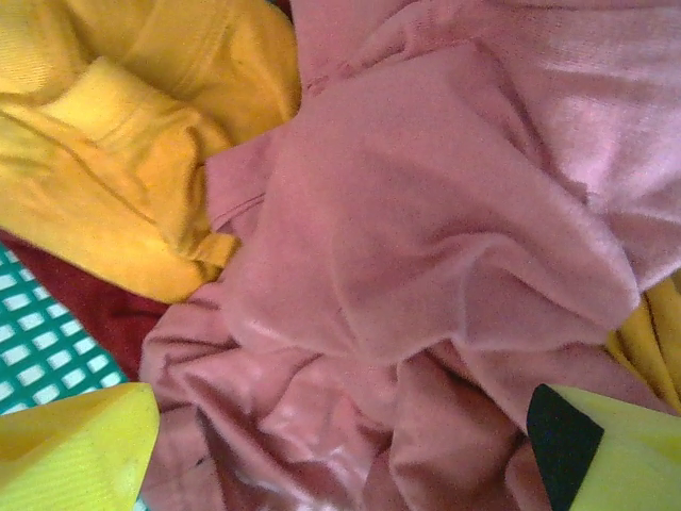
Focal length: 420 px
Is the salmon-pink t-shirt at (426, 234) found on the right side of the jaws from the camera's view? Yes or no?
Yes.
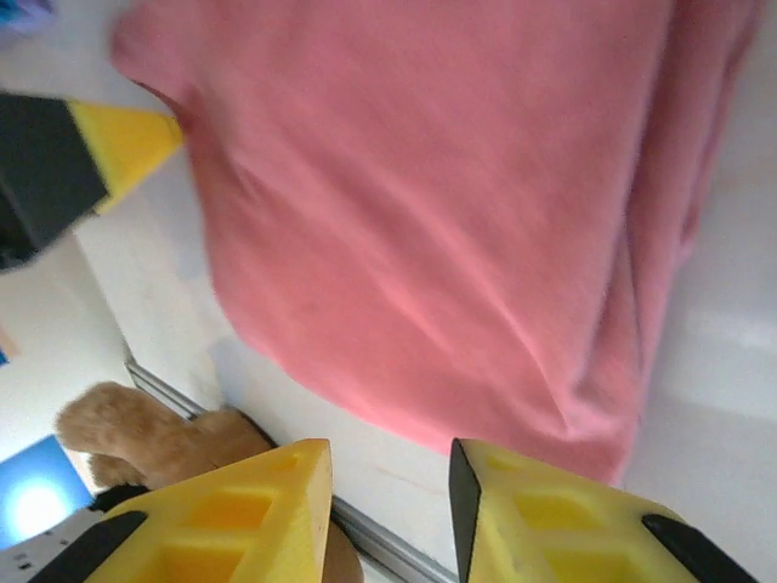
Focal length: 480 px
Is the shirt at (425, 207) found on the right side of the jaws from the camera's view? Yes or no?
Yes.
